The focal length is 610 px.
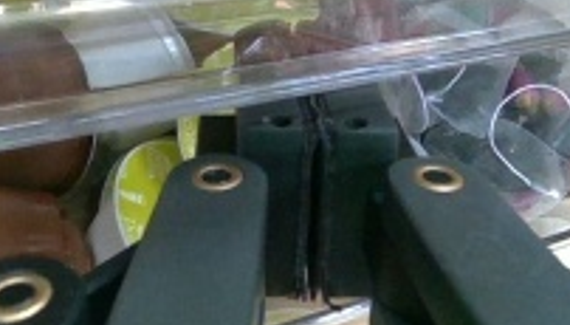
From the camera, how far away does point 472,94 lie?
22.6 centimetres

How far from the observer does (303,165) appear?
0.085 metres

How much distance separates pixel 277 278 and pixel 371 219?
1.6 centimetres

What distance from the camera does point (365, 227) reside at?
85 millimetres

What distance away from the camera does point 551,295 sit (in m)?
0.061

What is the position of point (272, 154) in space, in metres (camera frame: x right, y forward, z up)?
(-0.002, 0.084, 0.001)

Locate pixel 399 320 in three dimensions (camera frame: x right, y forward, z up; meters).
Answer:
(0.014, 0.079, -0.019)

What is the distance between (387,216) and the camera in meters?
0.077

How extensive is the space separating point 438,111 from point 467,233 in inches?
6.39

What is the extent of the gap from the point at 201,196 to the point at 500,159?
0.574ft

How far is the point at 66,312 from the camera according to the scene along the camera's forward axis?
0.058 metres

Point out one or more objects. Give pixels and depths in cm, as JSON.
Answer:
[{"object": "green-lidded capsule", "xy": [139, 185], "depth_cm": 15.6}]

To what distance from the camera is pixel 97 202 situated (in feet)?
0.566

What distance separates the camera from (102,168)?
177 mm

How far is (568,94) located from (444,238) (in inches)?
7.19
